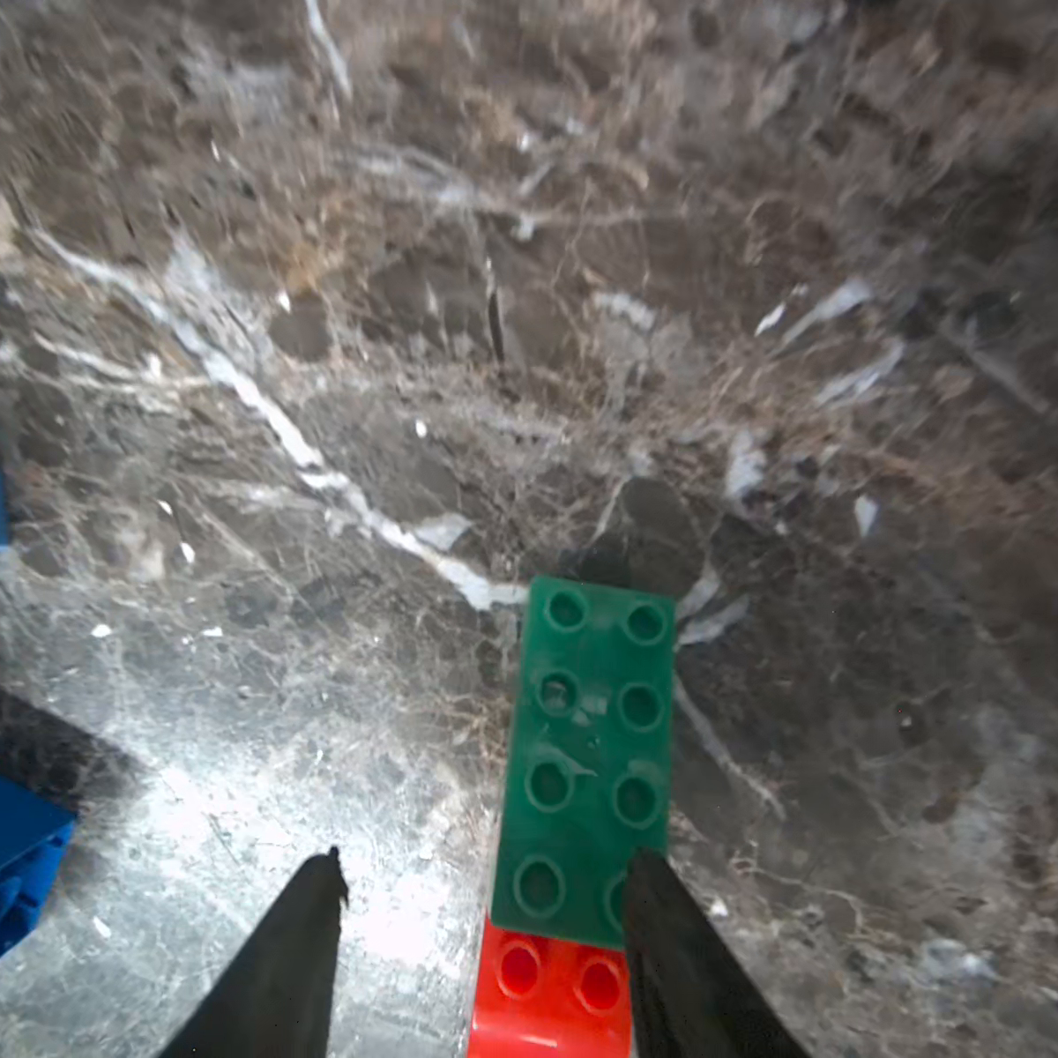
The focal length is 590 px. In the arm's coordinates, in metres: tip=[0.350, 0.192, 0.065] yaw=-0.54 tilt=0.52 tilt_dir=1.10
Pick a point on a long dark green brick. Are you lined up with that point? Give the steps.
Long dark green brick: pixel (592, 760)
Spot straight below the gripper: (483, 773)
Error right in the image: about 0.022 m
Error up in the image: about 0.013 m
Image right, in the arm's axes = (cos(yaw), sin(yaw)) = (cos(-0.54), sin(-0.54)) = (0.858, -0.514)
Image up, in the arm's axes = (-sin(yaw), cos(yaw)) = (0.514, 0.858)
Move = error right * image right + error up * image up = 0.022 * (0.858, -0.514) + 0.013 * (0.514, 0.858) = (0.026, 0.000) m
Goal = tip + move = (0.350, 0.192) + (0.026, 0.000) = (0.376, 0.192) m
Length of the move = sqrt(0.026^2 + 0.000^2) = 0.026 m
Lined up (within 0.02 m)? 0.026 >= 0.02, so no
